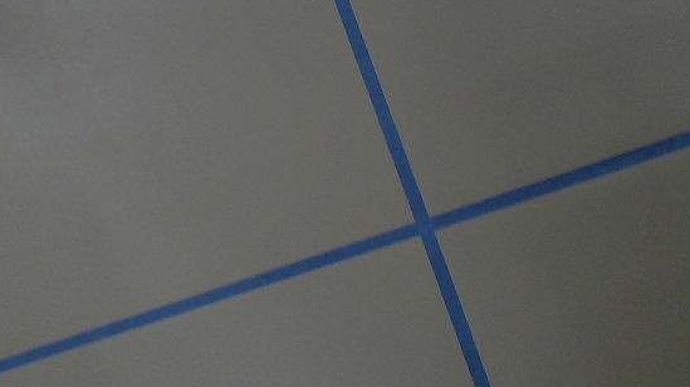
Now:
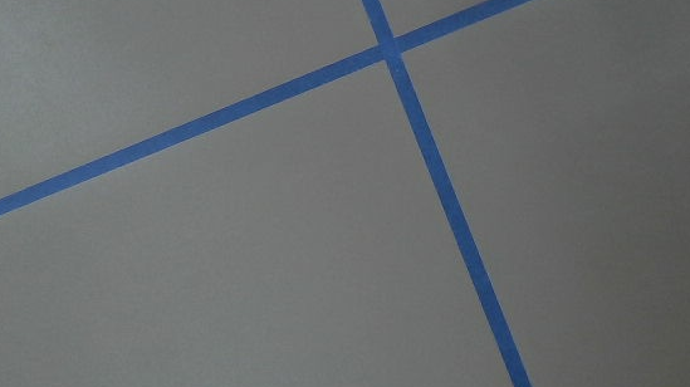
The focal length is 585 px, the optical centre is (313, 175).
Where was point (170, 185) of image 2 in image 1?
[218, 316]
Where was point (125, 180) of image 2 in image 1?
[179, 309]
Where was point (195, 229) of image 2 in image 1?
[238, 357]
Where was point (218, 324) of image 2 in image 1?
out of view
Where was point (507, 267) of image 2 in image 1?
out of view
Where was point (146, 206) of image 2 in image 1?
[196, 334]
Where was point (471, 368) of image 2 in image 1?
out of view
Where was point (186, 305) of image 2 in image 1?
out of view
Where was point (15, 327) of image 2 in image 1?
out of view
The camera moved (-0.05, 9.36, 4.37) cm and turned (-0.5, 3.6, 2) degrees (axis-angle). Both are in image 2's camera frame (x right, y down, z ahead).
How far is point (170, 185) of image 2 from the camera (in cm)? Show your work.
Same point in image 1: (218, 316)
Lens distortion: small
With the camera's turn undone = (218, 316) rotated by (0.5, -3.6, -2) degrees = (185, 316)
Shift in y = 316 − 185 = 131 px
Pixels from centre = 316 − 175 = 141 px
Depth = (focal length × move down − pixels from centre × move ahead) ÷ shift = (585 × 9.36 − 141 × 4.37) ÷ 131 = (5475.6 − 616.17) ÷ 131 = 4859.43 ÷ 131 = 37.1 cm
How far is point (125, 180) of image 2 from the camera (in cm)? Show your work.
Same point in image 1: (179, 309)
Lens distortion: small
With the camera's turn undone = (179, 309) rotated by (0.5, -3.6, -2) degrees = (145, 311)
Shift in y = 311 − 180 = 131 px
Pixels from centre = 311 − 175 = 136 px
Depth = (focal length × move down − pixels from centre × move ahead) ÷ shift = (585 × 9.36 − 136 × 4.37) ÷ 131 = (5475.6 − 594.32) ÷ 131 = 4881.28 ÷ 131 = 37.3 cm
